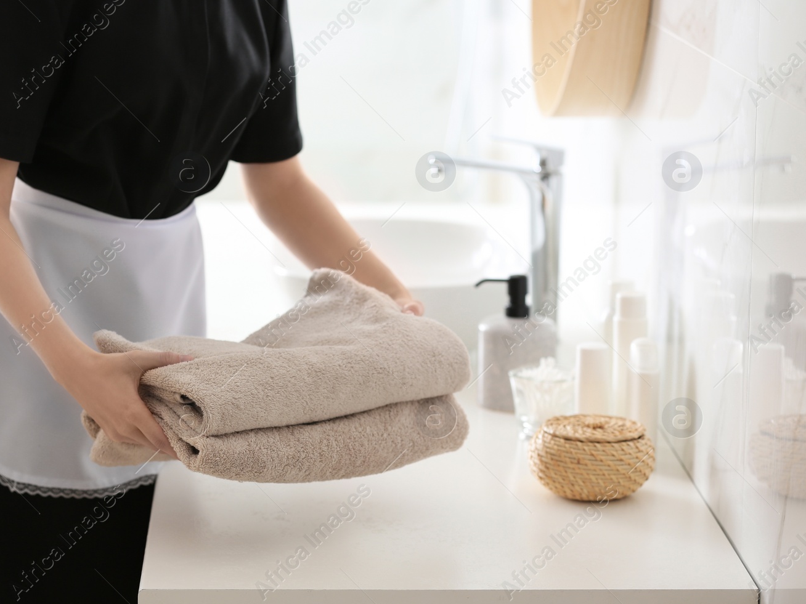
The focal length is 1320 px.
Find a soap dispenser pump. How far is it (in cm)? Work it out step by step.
Pixel: (510, 344)
Edge pixels: (490, 408), (527, 278)
Apparent size = √((527 - 490)² + (408 - 278)²) = 135 px
True size ≈ 16.4 cm
Distance = focal length × true size / apparent size = 1320 × 16.4 / 135 = 160.4 cm
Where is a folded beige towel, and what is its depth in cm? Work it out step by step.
Pixel: (306, 390)
Edge pixels: (84, 423), (469, 370)
Apparent size = √((469 - 84)² + (423 - 370)²) = 389 px
True size ≈ 36.0 cm
Distance = focal length × true size / apparent size = 1320 × 36.0 / 389 = 122.2 cm
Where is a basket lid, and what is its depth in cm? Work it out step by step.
Pixel: (594, 428)
Edge pixels: (543, 426), (644, 430)
Apparent size = √((644 - 543)² + (430 - 426)²) = 101 px
True size ≈ 10.4 cm
Distance = focal length × true size / apparent size = 1320 × 10.4 / 101 = 135.9 cm
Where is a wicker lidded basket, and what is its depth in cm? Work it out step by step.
Pixel: (591, 456)
Edge pixels: (529, 454), (654, 459)
Apparent size = √((654 - 529)² + (459 - 454)²) = 125 px
True size ≈ 12.4 cm
Distance = focal length × true size / apparent size = 1320 × 12.4 / 125 = 130.9 cm
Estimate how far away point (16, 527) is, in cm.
142.5
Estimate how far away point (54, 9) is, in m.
1.31
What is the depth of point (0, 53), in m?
1.29
